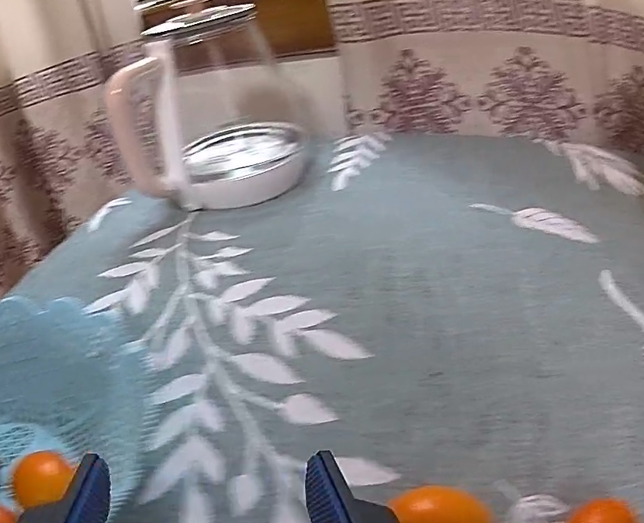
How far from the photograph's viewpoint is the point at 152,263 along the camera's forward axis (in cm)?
37.2

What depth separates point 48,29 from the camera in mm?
544

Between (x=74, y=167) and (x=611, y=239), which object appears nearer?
(x=611, y=239)

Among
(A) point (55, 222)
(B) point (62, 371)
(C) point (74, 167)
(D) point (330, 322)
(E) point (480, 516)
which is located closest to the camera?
(E) point (480, 516)

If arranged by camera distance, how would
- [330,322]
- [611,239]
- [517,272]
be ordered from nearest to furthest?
[330,322], [517,272], [611,239]

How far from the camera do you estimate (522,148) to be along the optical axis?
509mm

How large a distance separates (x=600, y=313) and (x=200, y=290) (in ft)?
0.923

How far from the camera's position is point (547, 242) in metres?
0.348

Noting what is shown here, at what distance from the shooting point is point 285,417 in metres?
0.235

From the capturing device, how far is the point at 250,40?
0.422 metres

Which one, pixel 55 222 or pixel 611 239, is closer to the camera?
pixel 611 239

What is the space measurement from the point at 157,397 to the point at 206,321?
0.227 feet

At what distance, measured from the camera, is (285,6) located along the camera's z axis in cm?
57.9

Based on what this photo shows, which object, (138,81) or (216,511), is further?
(138,81)

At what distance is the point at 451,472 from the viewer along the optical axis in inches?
7.87

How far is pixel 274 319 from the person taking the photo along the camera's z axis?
0.302 m

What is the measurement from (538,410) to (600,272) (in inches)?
5.75

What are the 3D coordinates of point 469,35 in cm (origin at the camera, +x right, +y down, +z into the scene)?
(20.0, -29.0, 54.4)

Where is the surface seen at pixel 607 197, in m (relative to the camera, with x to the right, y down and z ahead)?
(0.290, -0.074, 0.416)

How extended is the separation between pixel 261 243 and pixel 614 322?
10.76 inches

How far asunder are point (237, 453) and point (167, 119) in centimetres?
31.8

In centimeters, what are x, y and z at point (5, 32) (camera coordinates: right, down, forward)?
(-43.7, -37.1, 54.2)

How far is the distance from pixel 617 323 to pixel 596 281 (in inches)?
1.71
